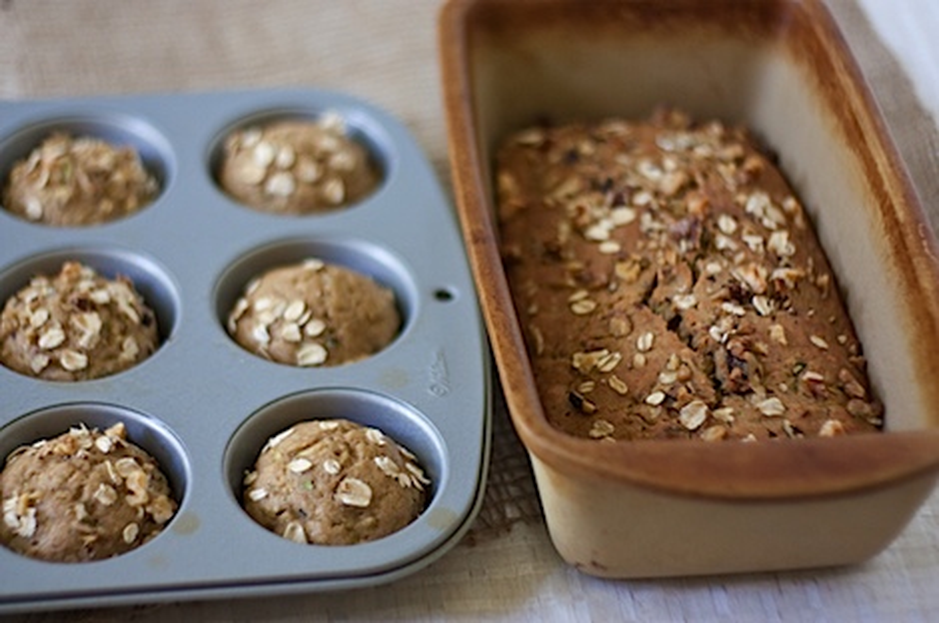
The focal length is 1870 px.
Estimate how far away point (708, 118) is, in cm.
76.0
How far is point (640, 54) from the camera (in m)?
0.750
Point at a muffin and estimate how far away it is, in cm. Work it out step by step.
Location: (334, 484)
Edge pixels: (244, 484), (428, 484)
Size in the image = 428 - 244 = 184 px
Actual size ≈ 6.0 cm
Depth = focal length · actual size / size in the image = 1870 · 6.0 / 184 = 61.0 cm
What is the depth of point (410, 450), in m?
0.637
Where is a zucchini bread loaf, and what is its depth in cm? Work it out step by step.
Location: (676, 286)
Edge pixels: (504, 146), (876, 430)
Size in the image = √((876 - 504)² + (430 - 146)²) = 468 px
Actual size ≈ 16.6 cm
Depth = focal length · actual size / size in the image = 1870 · 16.6 / 468 = 66.3 cm
